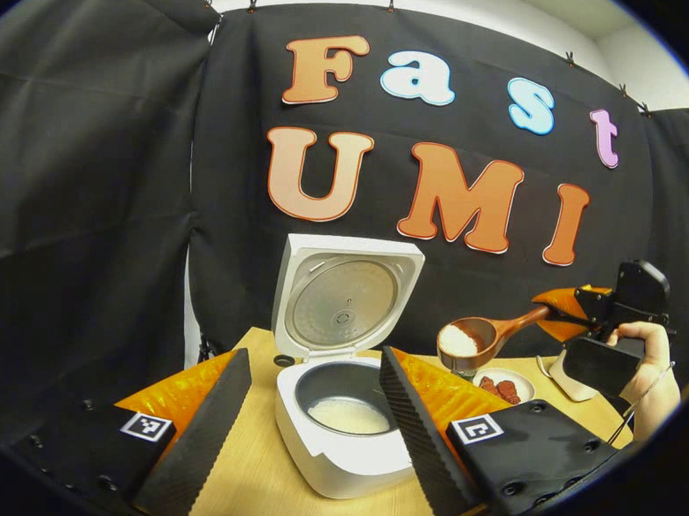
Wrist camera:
The camera depth at the point at 338,43 is 669 millimetres.
From where the picture was taken, the point at 169,358 is about 848 millimetres away.
From the viewpoint of this photo, the point at 264,396 is 541 millimetres away.
The picture puts the point at 284,158 at a depth of 799 millimetres.
Between the point at 476,70 and the point at 264,396, the distance is 1202 millimetres.
Taking depth into account, the point at 338,43 and the point at 428,38 are 311 millimetres apart.
The picture puts the point at 526,121 at a depth of 675 millimetres.
Seen from the camera, the point at 428,38 lies at a depth of 636 millimetres.
